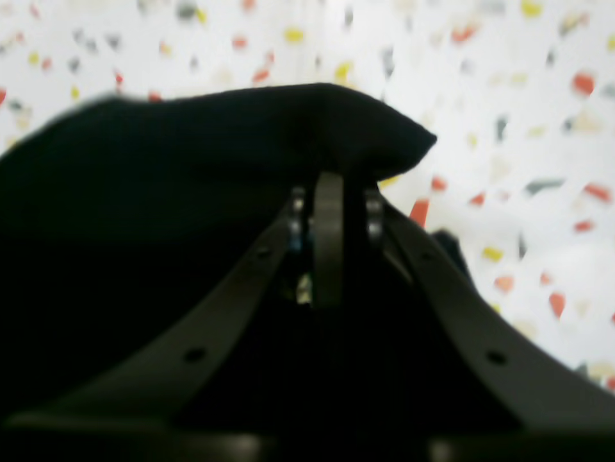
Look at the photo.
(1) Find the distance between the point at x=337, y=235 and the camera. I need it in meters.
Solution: About 0.095 meters from the camera.
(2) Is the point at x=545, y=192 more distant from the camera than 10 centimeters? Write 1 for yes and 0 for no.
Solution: 1
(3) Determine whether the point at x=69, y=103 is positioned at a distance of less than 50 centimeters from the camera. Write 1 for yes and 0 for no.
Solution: 1
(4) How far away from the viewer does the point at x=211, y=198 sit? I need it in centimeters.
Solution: Maybe 14.5 centimeters.
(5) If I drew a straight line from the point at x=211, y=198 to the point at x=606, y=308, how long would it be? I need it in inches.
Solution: I get 7.0 inches.
